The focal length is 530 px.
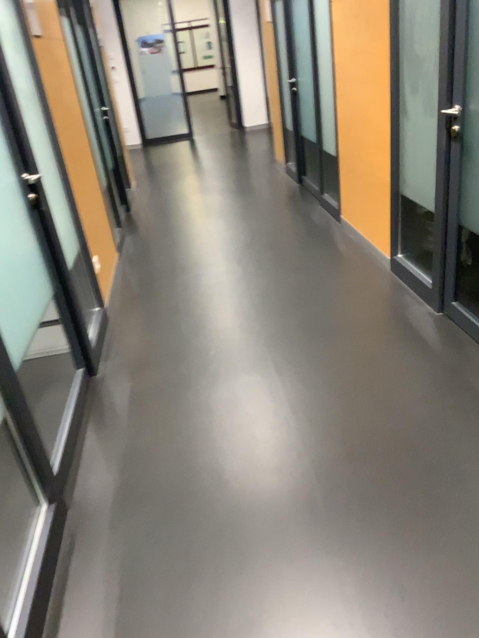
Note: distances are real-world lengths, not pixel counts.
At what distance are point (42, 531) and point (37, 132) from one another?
1733 mm

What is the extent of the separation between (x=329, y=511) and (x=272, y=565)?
269 mm

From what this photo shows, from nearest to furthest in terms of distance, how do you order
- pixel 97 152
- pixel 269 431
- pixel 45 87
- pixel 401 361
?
pixel 269 431, pixel 401 361, pixel 45 87, pixel 97 152

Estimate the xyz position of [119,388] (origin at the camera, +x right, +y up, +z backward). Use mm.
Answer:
(-574, -372, -2580)

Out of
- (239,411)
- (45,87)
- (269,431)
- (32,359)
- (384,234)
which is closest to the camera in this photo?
(269,431)

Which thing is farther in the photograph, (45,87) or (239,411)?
(45,87)

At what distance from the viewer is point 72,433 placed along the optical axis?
7.43 ft

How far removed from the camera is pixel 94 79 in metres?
4.13

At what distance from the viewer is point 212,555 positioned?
5.41 ft

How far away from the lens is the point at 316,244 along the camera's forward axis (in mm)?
3975

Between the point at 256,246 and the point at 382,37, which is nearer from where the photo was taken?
the point at 382,37

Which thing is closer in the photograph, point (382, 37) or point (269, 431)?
point (269, 431)

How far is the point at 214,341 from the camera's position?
286cm

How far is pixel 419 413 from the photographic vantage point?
6.92 feet

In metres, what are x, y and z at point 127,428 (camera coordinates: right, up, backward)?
(-0.48, -0.50, -2.29)

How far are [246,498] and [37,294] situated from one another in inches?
42.4

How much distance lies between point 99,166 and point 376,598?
3196 millimetres

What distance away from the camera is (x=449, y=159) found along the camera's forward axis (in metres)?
2.41

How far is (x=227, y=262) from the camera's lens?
389cm

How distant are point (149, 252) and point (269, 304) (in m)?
1.52

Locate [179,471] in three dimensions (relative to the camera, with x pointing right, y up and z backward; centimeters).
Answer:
(-22, -60, -201)

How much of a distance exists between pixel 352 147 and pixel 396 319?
1.33m

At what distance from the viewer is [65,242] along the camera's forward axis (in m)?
2.45
